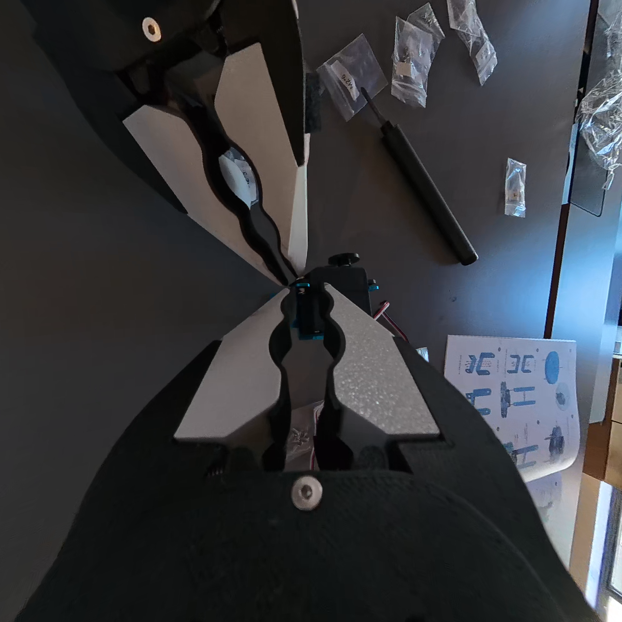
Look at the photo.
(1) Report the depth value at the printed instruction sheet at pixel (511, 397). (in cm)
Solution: Around 33.3 centimeters
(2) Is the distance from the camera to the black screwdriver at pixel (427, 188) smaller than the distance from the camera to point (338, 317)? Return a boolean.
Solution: False
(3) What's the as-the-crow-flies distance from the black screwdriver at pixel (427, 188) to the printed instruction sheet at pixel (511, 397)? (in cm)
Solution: Around 28.4 centimeters
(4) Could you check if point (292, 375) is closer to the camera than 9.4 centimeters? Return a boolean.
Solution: False
